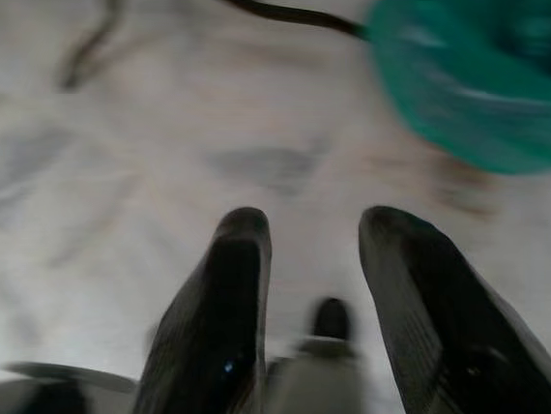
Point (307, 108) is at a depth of 73.7 cm.
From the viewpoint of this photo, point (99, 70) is 79.3 cm away.
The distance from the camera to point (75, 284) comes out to 72.9 cm.
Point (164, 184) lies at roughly 73.9 cm from the camera.
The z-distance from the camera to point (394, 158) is 71.5 cm.
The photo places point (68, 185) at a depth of 76.3 cm.
